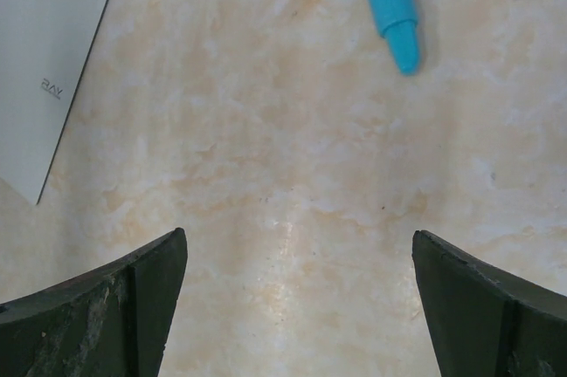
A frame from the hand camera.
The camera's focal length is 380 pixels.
Checking alignment with the blue pen-like stick: does the arm go left or right?
right

Project the fingertip-to-blue pen-like stick vector onto the approach axis: how long is it? I need it in centimetres.
19.1 cm

